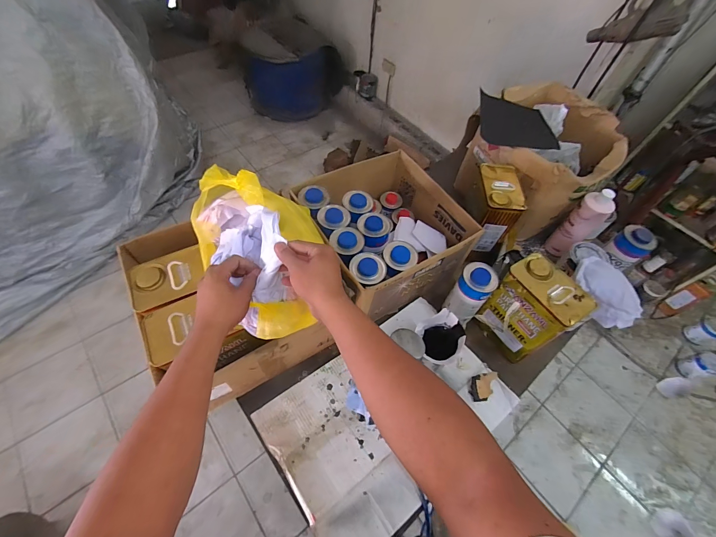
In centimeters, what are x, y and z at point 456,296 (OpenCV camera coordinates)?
(24.6, 7.0, 79.9)

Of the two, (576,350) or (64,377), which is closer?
(64,377)

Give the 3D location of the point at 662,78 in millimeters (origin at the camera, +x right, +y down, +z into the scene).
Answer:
(1413, -880, 1480)

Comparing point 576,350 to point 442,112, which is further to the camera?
point 442,112

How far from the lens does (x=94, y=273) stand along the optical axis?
157.2 cm

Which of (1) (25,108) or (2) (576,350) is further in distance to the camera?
(2) (576,350)

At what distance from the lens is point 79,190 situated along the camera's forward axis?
1.482m

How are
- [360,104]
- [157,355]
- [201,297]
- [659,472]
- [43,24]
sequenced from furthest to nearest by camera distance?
[360,104]
[659,472]
[43,24]
[157,355]
[201,297]

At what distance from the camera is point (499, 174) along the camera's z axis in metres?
0.883

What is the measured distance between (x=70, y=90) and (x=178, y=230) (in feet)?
3.395

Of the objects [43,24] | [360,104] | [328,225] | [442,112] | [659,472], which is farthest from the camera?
[360,104]

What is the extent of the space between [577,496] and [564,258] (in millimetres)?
1063

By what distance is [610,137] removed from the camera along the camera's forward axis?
0.964 meters

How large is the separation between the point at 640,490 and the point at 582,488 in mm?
255

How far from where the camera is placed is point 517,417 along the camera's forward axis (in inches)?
56.88

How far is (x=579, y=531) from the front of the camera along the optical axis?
1261 mm

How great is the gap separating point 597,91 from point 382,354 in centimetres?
135.9

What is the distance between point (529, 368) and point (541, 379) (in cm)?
89.2

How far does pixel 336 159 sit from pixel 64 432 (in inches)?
74.28

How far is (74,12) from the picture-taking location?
3.835 ft

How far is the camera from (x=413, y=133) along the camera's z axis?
2.201m

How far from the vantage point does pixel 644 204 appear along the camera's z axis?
4.661ft

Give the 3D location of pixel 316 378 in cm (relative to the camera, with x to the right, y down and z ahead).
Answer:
(-10.0, 26.6, 76.7)
